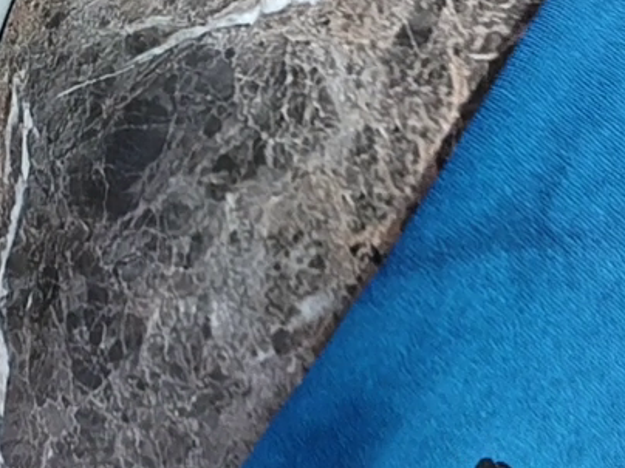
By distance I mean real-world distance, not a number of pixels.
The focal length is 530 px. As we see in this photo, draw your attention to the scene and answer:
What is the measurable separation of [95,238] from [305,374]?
7.9cm

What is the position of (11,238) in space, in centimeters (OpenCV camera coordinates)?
(-10.9, 0.2, 17.1)

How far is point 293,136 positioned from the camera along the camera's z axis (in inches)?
5.58

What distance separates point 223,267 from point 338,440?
0.196 feet

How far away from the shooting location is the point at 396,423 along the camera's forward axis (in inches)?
5.46

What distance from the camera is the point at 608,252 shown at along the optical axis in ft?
0.393

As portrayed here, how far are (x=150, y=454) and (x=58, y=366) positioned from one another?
46mm

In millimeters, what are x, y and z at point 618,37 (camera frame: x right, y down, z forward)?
(79, -49, 114)

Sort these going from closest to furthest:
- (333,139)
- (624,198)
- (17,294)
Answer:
(624,198), (333,139), (17,294)

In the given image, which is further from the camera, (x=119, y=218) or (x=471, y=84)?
(x=119, y=218)

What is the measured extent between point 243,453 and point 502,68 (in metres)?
0.135

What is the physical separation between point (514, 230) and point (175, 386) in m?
0.111

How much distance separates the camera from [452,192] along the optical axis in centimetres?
12.9

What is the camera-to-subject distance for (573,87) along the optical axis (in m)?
0.119

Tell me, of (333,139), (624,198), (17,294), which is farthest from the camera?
(17,294)

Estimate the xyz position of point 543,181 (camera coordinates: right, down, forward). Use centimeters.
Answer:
(5.7, -1.3, 12.2)

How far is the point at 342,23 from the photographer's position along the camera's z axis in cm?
13.5

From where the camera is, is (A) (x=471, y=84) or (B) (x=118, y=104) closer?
(A) (x=471, y=84)

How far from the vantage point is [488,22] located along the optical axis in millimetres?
125

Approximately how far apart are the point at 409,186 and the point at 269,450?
0.282 ft

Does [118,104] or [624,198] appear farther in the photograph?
[118,104]

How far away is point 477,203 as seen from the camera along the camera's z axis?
12.8cm

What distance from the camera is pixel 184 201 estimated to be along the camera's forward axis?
15.1 cm
